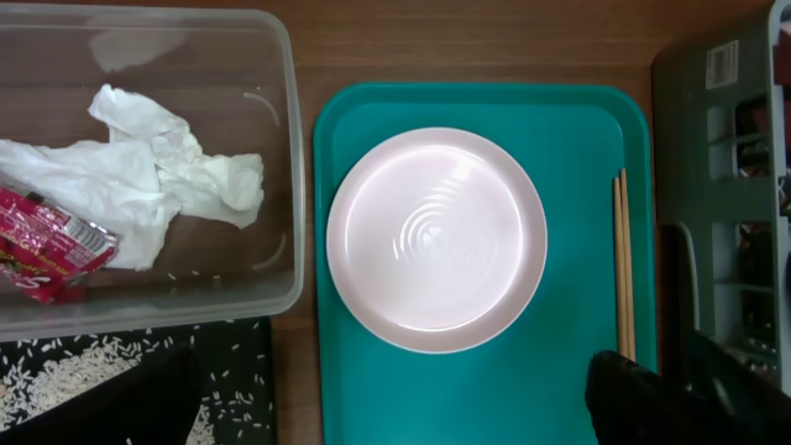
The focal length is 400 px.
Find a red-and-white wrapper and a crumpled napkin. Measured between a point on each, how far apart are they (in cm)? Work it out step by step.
Red-and-white wrapper: at (50, 249), depth ≈ 28.8 cm
Crumpled napkin: at (137, 174), depth ≈ 29.8 cm
Gap across the image ≈ 8.0 cm
Depth gap = 29.8 - 28.8 = 1.0 cm
Straight-line distance = √(gap across the image² + depth gap²) = √(8.0² + 1.0²) = 8.1 cm
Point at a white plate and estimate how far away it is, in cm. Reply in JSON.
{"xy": [435, 239], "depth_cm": 34.8}
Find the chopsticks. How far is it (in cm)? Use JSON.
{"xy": [621, 261], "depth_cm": 37.3}
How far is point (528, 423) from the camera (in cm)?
36.4
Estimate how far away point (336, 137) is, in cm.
34.2
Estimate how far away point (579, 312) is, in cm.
37.1
